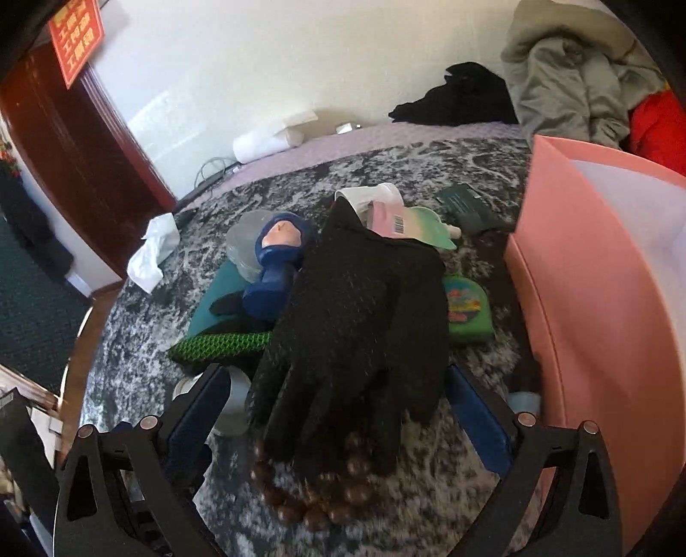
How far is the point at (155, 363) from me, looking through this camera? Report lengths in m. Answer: 0.271 m
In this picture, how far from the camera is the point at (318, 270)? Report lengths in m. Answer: 0.163 m
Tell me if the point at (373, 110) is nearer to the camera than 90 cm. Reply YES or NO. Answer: YES
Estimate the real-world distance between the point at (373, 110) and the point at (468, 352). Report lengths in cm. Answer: 60.2 cm
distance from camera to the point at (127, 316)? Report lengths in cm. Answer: 35.9 cm
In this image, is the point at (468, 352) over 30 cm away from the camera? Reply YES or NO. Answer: NO
